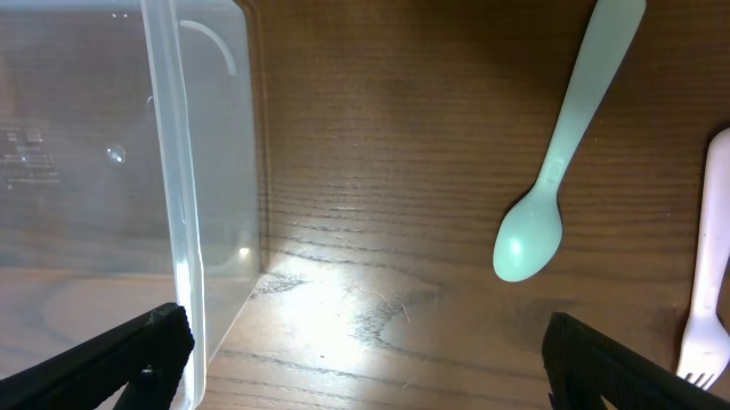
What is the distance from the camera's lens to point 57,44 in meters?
0.206

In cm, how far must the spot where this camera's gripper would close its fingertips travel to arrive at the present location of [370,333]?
14.8

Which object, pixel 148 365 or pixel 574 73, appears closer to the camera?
pixel 148 365

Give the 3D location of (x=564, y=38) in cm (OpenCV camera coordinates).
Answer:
(10.1, -8.3, 18.4)

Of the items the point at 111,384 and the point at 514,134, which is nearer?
the point at 111,384

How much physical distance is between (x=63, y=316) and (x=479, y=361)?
281mm

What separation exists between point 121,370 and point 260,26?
17.7 cm

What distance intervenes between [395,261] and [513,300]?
75mm

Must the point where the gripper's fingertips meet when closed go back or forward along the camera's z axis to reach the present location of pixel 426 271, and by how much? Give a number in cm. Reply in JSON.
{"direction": "forward", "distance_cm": 12.6}

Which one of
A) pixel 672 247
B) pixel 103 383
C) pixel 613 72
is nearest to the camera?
pixel 103 383

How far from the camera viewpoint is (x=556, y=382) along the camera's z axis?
8.8cm

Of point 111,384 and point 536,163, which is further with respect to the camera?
point 536,163

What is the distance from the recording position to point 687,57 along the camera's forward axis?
0.181 meters

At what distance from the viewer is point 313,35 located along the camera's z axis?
0.639 feet

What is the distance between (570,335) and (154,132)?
0.224 meters

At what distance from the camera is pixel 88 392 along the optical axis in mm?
65

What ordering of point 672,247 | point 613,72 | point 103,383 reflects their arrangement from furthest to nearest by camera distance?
1. point 672,247
2. point 613,72
3. point 103,383

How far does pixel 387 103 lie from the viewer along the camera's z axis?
20.0 cm

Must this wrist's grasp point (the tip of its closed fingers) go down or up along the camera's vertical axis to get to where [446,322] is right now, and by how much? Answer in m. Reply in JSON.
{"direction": "down", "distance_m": 0.039}

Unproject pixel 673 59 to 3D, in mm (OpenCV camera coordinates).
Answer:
(154, -71, 181)

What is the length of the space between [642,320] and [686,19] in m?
0.163

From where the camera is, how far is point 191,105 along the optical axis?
200 mm

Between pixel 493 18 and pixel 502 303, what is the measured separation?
158mm

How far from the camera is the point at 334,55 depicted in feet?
0.643

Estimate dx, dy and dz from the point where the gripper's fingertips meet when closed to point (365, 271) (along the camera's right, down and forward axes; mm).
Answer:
(3, 7, 130)

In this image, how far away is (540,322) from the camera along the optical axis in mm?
222

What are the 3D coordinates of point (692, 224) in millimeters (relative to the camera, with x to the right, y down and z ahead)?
(181, 12, 200)
